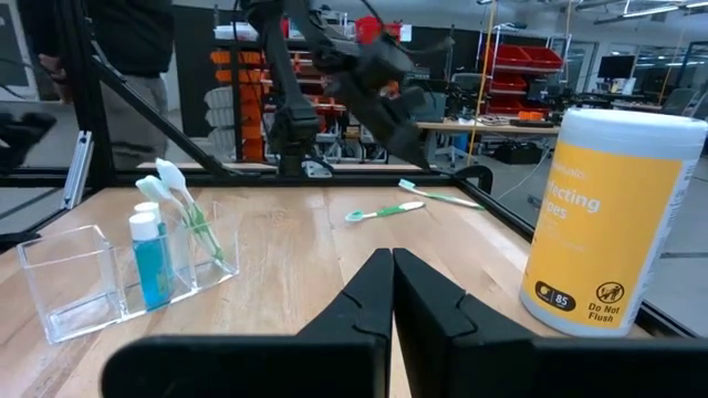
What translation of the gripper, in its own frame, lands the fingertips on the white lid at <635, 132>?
Head 210 millimeters to the right, 9 millimeters up and 182 millimeters forward.

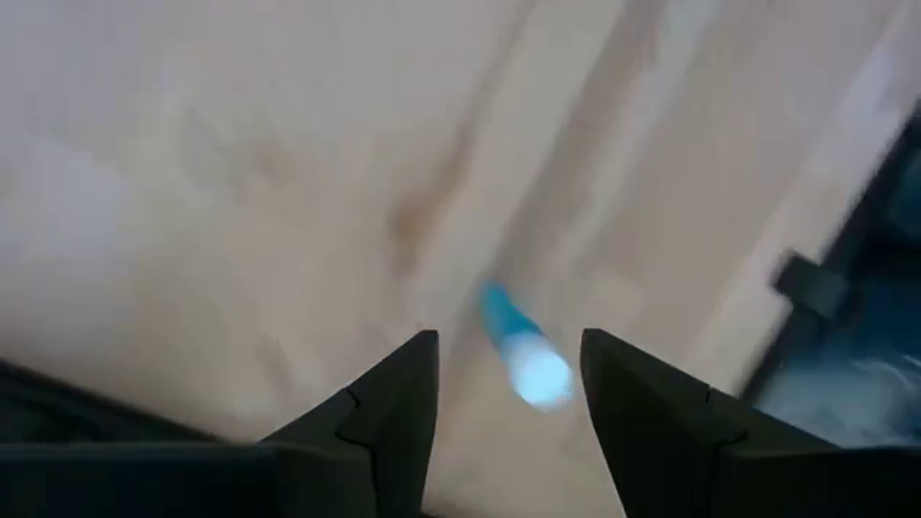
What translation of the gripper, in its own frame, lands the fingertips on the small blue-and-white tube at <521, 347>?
Head 13 millimeters to the right, 41 millimeters down and 69 millimeters forward.

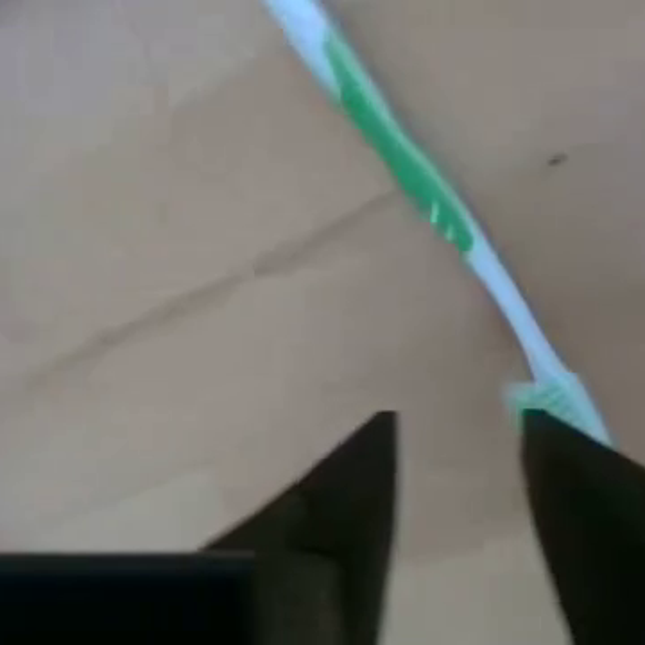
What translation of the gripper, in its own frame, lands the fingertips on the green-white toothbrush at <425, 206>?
Head 4 millimeters to the left, 33 millimeters up and 57 millimeters forward.

